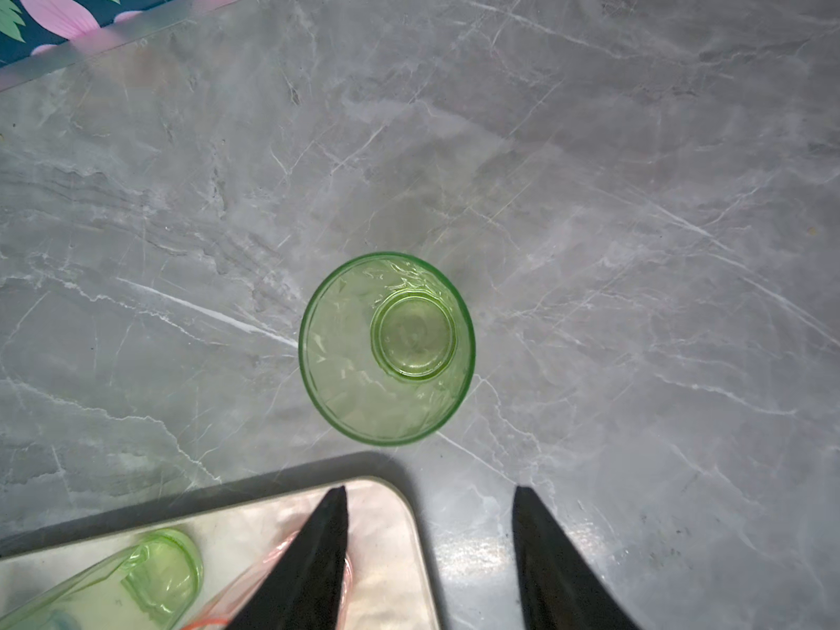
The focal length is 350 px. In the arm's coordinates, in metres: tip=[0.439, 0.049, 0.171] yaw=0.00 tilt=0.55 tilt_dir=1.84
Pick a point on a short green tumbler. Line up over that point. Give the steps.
Short green tumbler: pixel (388, 329)
Going straight down, the gripper lands at: (445, 433)
Offset right in the picture ≈ -0.049 m
Offset up in the picture ≈ 0.043 m
Picture right, in the arm's axes = (cos(yaw), sin(yaw)) = (cos(0.00), sin(0.00)) = (1.000, 0.000)
Picture up, in the arm's axes = (-sin(yaw), cos(yaw)) = (0.000, 1.000)
Move = offset right × picture right + offset up × picture up = -0.049 × (1.000, 0.000) + 0.043 × (0.000, 1.000) = (-0.049, 0.043) m
Target = tip + move = (0.439, 0.049) + (-0.049, 0.043) = (0.390, 0.092) m
Length of the move = √((-0.049)² + 0.043²) = 0.065 m
Lined up before the move (within 0.02 m)? 0.065 ≥ 0.02, so no
